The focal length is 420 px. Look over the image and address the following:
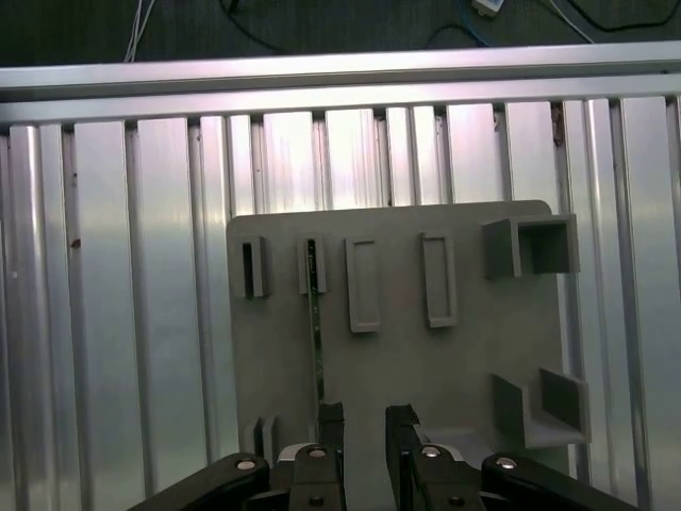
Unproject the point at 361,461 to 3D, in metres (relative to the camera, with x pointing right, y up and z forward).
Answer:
(0.014, -0.123, 0.258)

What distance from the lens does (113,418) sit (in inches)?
10.24

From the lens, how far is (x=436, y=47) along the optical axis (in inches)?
45.13

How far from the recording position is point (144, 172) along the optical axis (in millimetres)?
265

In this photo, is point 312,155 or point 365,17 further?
point 365,17

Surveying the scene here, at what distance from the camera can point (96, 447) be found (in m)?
0.259

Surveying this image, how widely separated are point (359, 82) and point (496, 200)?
11.9 centimetres

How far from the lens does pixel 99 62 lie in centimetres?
110.0

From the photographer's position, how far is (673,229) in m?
0.278

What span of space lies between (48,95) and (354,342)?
0.812 feet

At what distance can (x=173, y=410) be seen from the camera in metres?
0.262

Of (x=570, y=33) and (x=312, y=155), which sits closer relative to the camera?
(x=312, y=155)

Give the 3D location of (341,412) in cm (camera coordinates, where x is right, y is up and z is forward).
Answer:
(0.1, -5.2, 14.6)

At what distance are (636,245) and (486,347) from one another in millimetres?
124

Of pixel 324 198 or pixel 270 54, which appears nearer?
pixel 324 198

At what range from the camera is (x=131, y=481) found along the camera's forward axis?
259mm

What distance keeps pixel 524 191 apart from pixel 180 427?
0.874 ft

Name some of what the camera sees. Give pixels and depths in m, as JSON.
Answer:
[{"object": "grey fixture plate", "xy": [467, 361], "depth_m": 0.262}]
